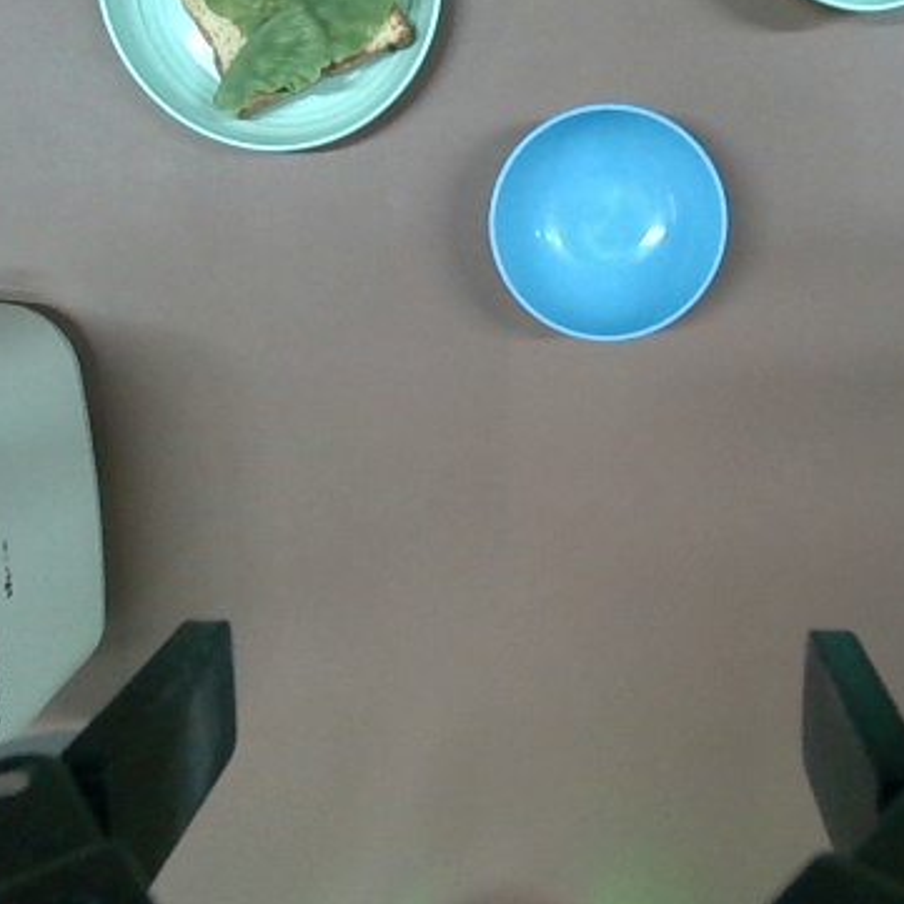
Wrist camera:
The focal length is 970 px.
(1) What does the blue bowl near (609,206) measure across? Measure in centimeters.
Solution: 13.8 centimeters
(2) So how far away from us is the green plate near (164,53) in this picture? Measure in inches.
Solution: 22.4 inches
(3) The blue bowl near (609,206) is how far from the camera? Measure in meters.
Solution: 0.589 meters
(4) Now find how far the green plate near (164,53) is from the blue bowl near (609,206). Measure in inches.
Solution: 10.9 inches
